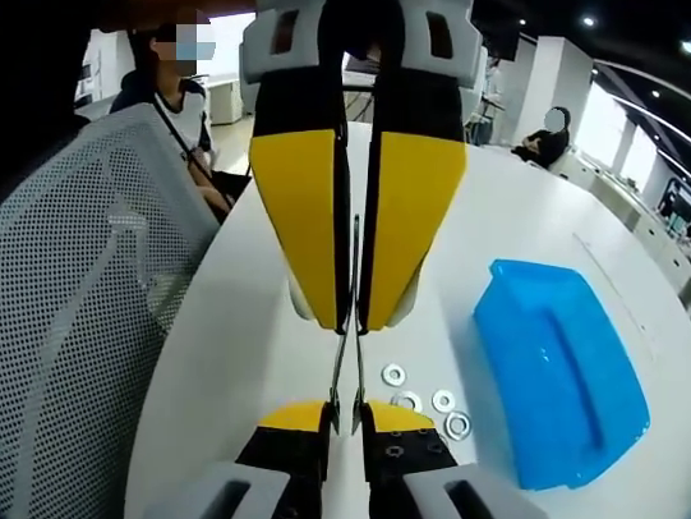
> How far into the scene is the container at x=565, y=377, counting from the camera, in millimetres? No need to be exact. Number only.
155
> Estimate depth: the point at x=282, y=293. Give it in millimetres. No need to be exact. Number only.
202
> Between the point at x=282, y=293 and the container at x=565, y=377, what's the distance, in millimetres? No need to be exact. Number only.
249
